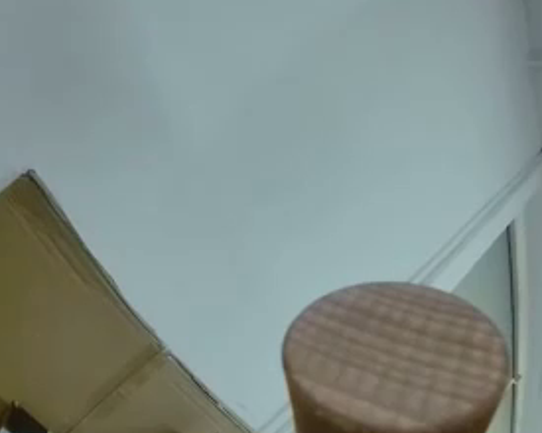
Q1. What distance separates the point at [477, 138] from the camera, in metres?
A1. 0.843 metres

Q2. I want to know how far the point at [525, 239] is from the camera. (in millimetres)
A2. 1306 millimetres

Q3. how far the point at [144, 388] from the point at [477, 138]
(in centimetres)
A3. 109.9 centimetres

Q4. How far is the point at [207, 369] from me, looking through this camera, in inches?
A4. 19.1 inches

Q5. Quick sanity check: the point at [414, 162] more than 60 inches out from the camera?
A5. no

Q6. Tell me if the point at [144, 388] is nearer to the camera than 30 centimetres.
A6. no

